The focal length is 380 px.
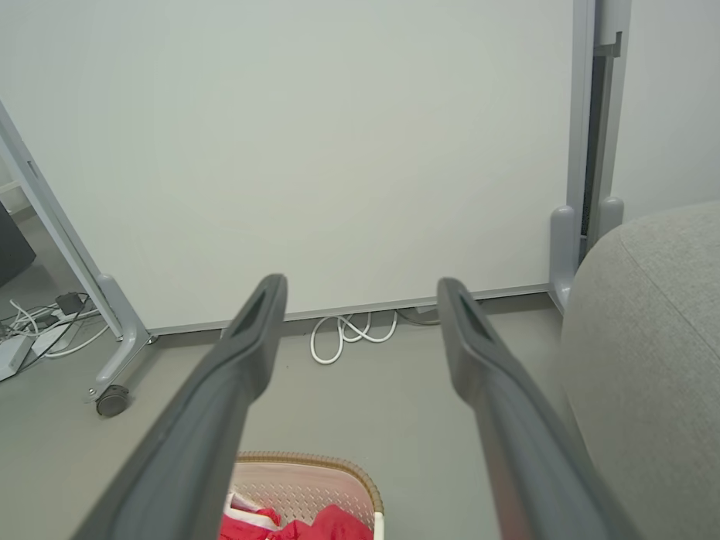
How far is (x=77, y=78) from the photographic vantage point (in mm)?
620

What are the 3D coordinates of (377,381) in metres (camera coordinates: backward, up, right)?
(-0.728, -0.213, 0.034)

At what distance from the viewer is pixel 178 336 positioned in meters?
1.010

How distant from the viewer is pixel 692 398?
24.1cm

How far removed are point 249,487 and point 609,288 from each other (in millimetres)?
483

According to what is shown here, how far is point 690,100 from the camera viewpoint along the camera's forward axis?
0.551 m

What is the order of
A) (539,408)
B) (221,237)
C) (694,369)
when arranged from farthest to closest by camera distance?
(221,237) > (694,369) > (539,408)

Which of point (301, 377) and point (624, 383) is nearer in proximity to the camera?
point (624, 383)

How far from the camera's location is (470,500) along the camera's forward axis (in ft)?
1.674

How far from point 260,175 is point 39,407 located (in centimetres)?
78.2

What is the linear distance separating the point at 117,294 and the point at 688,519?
993 millimetres

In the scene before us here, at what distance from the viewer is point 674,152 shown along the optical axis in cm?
59.3

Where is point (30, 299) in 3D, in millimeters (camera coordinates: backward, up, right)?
(-1462, -114, -1291)

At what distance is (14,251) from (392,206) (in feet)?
6.479

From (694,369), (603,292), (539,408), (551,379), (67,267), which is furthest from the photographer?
(67,267)

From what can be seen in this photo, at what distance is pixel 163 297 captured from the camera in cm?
85.5

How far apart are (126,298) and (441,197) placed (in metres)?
0.734

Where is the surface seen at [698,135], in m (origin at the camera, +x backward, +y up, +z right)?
(-0.575, 0.216, 0.541)

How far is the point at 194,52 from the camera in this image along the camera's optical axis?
583 mm

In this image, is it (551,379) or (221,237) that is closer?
(551,379)

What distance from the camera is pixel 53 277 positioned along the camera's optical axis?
5.306ft

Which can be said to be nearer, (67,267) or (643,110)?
(643,110)

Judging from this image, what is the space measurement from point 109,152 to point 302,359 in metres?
0.546
